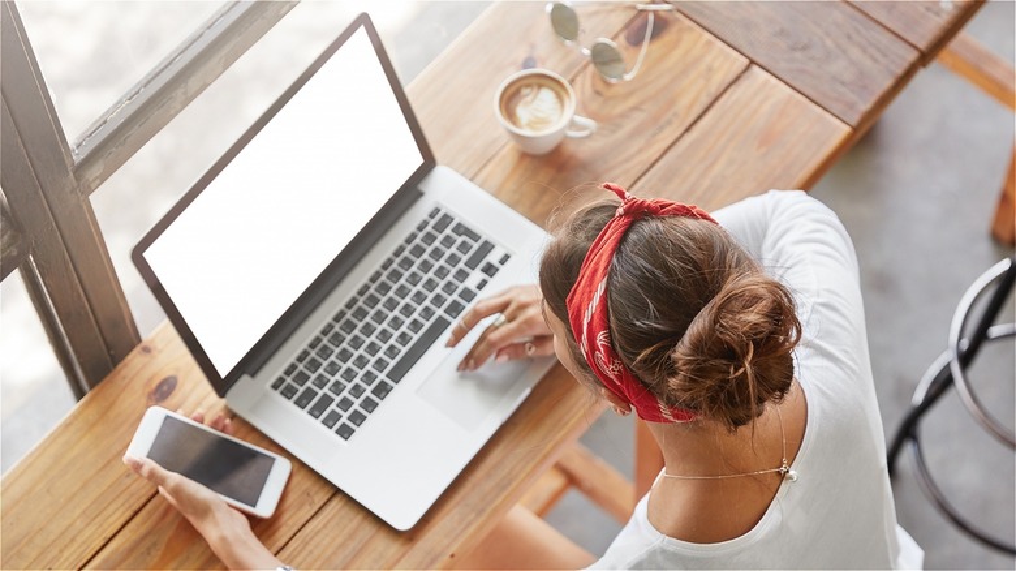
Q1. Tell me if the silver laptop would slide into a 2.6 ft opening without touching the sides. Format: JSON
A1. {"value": true}

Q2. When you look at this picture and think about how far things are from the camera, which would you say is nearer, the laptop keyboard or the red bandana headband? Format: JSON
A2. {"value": "red bandana headband"}

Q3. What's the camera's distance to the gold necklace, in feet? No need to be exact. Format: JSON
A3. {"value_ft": 4}

